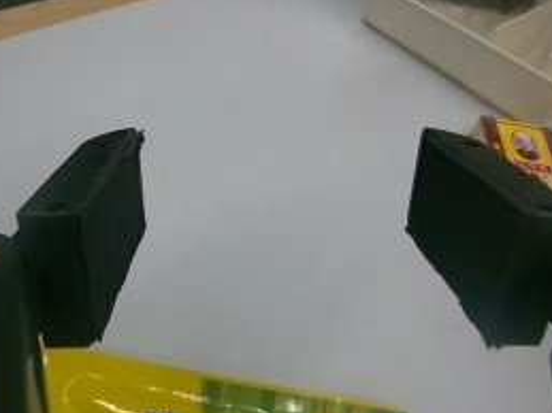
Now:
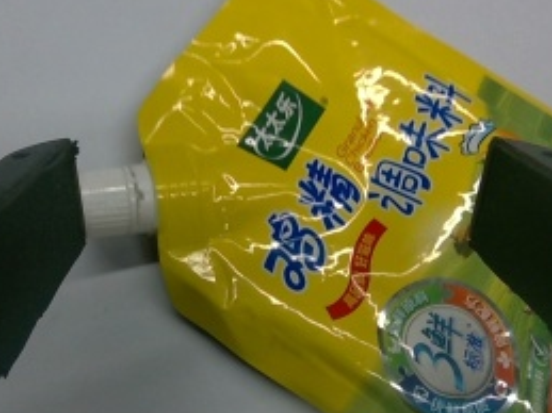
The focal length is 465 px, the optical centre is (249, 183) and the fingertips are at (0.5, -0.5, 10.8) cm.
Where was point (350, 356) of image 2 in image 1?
out of view
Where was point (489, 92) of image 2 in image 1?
[210, 390]
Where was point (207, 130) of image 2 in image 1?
out of view
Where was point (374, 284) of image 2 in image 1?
out of view
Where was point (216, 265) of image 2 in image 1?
out of view
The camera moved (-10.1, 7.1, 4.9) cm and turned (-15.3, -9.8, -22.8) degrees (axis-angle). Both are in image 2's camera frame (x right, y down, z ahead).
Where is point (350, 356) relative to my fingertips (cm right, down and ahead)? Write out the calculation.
In image 1: out of view, so can't triangulate
Estimated depth: about 13.3 cm
Right of the camera = (x - centre x) * depth / focal length = (350 - 249) * 13.3 / 465 = 2.9 cm
Down from the camera = (y - centre y) * depth / focal length = (356 - 183) * 13.3 / 465 = 4.9 cm
From the fingertips = (right, down, depth) - fingertips = (2.9, 4.9, 13.3) - (0.5, -0.5, 10.8) = (2.4, 5.4, 2.5) cm
Would the fingertips close on that exact spot? no
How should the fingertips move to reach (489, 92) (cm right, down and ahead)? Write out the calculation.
In image 1: (210, 390)
Lens distortion: small
With the camera's turn undone = (210, 390) rotated by (15.3, 9.8, 22.8) degrees = (240, 242)
Shift in x = 240 - 489 = -249 px
Pixels from centre = 240 - 249 = -9 px
Depth = (focal length * move right - pixels from centre * move ahead) / shift = (465 * (-10.1) - (-9) * 4.9) / (-249) = (-4696.5 - (-44.1)) / (-249) = -4652.4 / (-249) = 18.7 cm
Right of the camera = (x - centre x) * depth / focal length = (489 - 249) * 18.7 / 465 = 9.7 cm
Down from the camera = (y - centre y) * depth / focal length = (92 - 183) * 18.7 / 465 = -3.7 cm
From the fingertips = (right, down, depth) - fingertips = (9.7, -3.7, 18.7) - (0.5, -0.5, 10.8) = (9.2, -3.2, 7.9) cm
Would the fingertips close on that exact spot? no
